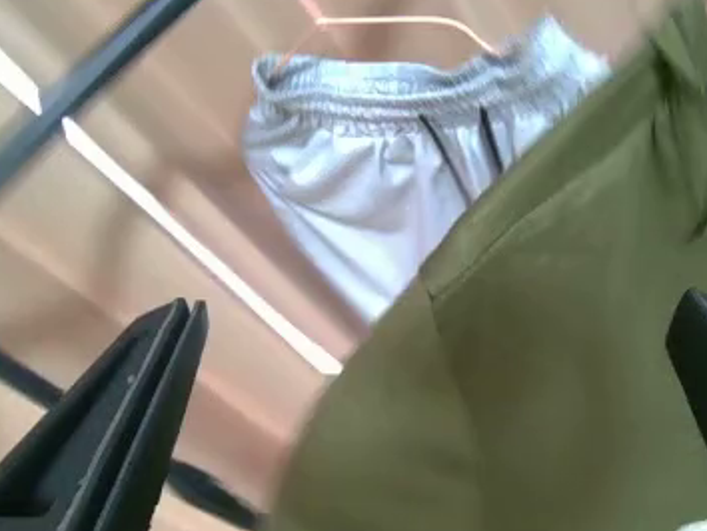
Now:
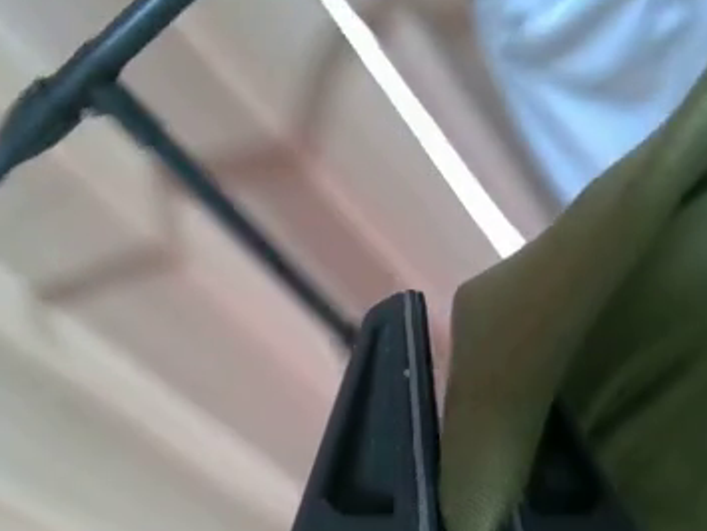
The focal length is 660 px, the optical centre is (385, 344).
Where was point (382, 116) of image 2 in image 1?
[177, 262]
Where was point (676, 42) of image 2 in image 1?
[411, 190]
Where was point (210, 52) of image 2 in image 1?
out of view
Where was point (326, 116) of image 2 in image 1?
[123, 267]
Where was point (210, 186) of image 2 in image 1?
[17, 366]
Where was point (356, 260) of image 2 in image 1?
hidden
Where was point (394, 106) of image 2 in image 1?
[186, 252]
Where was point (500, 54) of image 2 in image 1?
[274, 198]
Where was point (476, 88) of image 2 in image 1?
[259, 228]
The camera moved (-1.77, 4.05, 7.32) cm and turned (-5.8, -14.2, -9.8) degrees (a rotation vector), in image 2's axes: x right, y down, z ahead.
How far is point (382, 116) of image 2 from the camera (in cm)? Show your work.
In image 1: (177, 262)
Lens distortion: small
With the camera's turn undone = (177, 262) rotated by (5.8, 14.2, 9.8) degrees = (366, 178)
Disparity in y = 178 - 116 = 62 px
Pixels from centre = 178 - 344 = -166 px
Depth = (focal length · move down - pixels from centre · move ahead) / disparity = (660 · 4.05 - (-166) · 7.32) / 62 = (2673 - (-1215.12)) / 62 = 3888.12 / 62 = 62.7 cm
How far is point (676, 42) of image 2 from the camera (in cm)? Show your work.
In image 1: (411, 190)
Lens distortion: small
With the camera's turn undone = (411, 190) rotated by (5.8, 14.2, 9.8) degrees = (617, 130)
Disparity in y = 130 - 42 = 88 px
Pixels from centre = 130 - 344 = -214 px
Depth = (focal length · move down - pixels from centre · move ahead) / disparity = (660 · 4.05 - (-214) · 7.32) / 88 = (2673 - (-1566.48)) / 88 = 4239.48 / 88 = 48.2 cm
